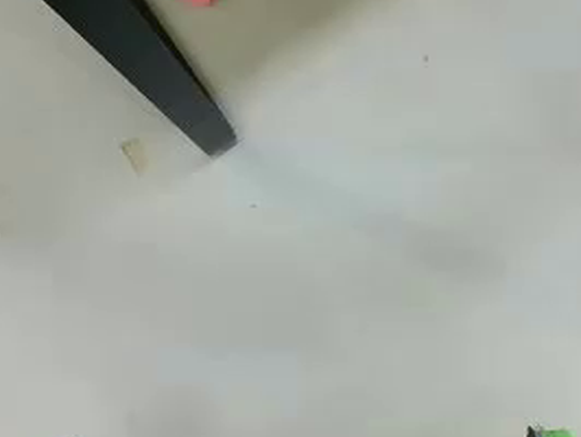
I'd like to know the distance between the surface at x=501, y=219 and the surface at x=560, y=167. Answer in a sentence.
Going straight from the surface at x=501, y=219 to the surface at x=560, y=167 covers 2.5 centimeters.

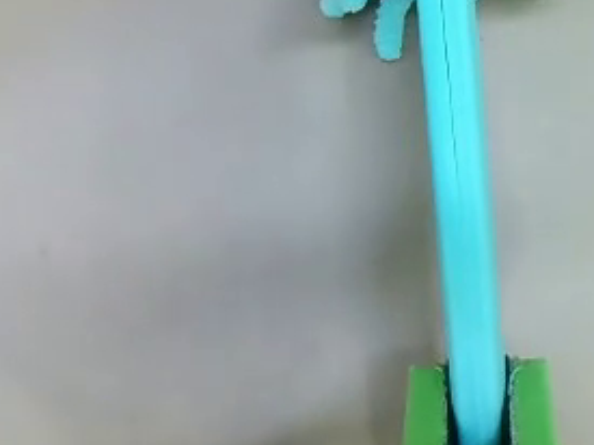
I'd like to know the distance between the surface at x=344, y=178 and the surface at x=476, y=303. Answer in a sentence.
Going straight from the surface at x=344, y=178 to the surface at x=476, y=303 covers 7.0 centimeters.

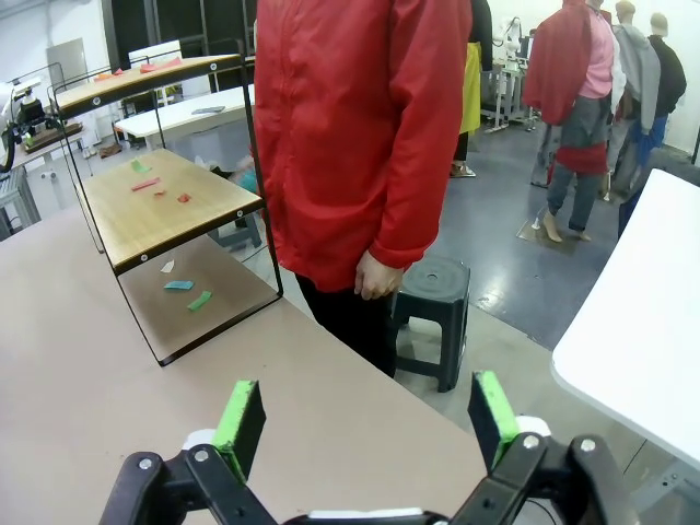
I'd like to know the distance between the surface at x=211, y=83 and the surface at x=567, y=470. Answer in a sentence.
Going straight from the surface at x=211, y=83 to the surface at x=567, y=470 covers 568.1 centimeters.

